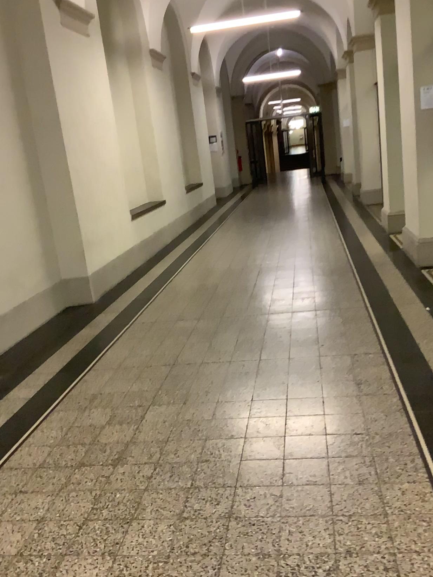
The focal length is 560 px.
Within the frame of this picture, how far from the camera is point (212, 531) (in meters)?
2.18

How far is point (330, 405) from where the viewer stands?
9.99ft

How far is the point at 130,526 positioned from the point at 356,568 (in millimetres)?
890

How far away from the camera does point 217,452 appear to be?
8.92ft

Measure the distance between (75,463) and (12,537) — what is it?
51 cm

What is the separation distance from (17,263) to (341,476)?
11.7ft

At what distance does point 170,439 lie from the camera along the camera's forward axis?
2902 mm

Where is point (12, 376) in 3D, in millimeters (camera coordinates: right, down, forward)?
(-1442, 620, 4017)

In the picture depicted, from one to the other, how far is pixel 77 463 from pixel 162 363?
123 cm

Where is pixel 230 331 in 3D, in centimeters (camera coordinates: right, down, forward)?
(11, 34, 439)

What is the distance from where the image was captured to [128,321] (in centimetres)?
496

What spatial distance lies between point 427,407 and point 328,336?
1.25 meters

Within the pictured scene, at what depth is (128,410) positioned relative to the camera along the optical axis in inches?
129

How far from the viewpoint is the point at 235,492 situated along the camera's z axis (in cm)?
240

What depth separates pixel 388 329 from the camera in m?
4.06

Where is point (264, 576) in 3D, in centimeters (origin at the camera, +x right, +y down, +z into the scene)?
(16, 98, 194)

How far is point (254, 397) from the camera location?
3.25m
